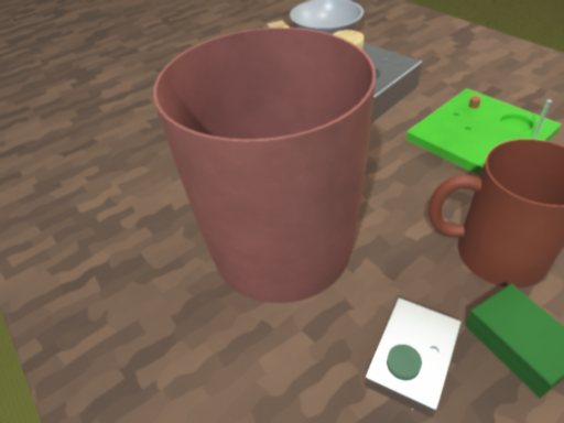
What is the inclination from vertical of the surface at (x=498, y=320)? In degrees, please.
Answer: 90 degrees
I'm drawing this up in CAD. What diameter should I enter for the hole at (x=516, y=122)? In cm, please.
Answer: 3.3 centimetres
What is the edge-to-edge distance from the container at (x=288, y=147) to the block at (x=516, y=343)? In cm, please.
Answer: 9.5 centimetres
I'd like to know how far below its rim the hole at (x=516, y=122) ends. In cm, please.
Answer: 0.7 centimetres
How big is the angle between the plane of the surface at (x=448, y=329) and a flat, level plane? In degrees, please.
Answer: 0 degrees
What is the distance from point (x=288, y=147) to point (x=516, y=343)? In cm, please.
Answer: 19.8 centimetres
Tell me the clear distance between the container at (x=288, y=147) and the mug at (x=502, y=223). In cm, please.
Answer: 5.3 centimetres
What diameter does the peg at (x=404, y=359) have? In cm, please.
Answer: 2.3 centimetres
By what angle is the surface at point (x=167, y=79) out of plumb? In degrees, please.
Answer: 1 degree
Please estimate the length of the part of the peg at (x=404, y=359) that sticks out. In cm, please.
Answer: 0.7 centimetres
